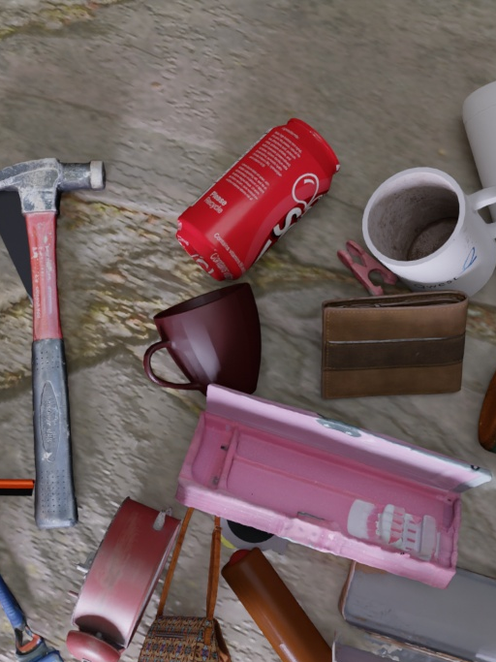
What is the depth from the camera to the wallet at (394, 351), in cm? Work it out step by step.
Edges: (321, 344), (464, 344)
Real size across the view ≈ 12.0 cm
Apparent size = 464 - 321 = 143 px
Focal length ≈ 890 px
Distance from the camera = focal length * real size / apparent size = 890 * 12.0 / 143 = 74.7 cm
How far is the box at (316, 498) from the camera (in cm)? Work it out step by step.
Edges: (191, 440), (459, 528)
Real size across the view ≈ 22.5 cm
Apparent size = sqrt((459 - 191)^2 + (528 - 440)^2) = 282 px
Distance from the camera = focal length * real size / apparent size = 890 * 22.5 / 282 = 71.0 cm
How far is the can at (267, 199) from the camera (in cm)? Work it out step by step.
Edges: (193, 259), (322, 136)
Real size across the view ≈ 15.4 cm
Apparent size = sqrt((322 - 193)^2 + (259 - 136)^2) = 178 px
Distance from the camera = focal length * real size / apparent size = 890 * 15.4 / 178 = 77.0 cm
